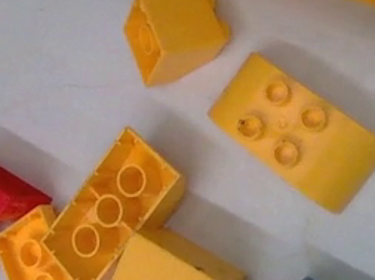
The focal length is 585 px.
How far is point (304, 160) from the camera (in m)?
0.207
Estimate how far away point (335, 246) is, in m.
0.213
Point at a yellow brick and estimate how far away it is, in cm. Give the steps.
Location: (297, 129)
Opposite edges: (230, 83), (364, 182)
Size in the image = √((364 - 230)² + (182 - 83)²) = 167 px
Physical size ≈ 6.0 cm
Distance = focal length × physical size / size in the image = 585 × 6.0 / 167 = 21.0 cm
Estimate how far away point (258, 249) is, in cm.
22.6
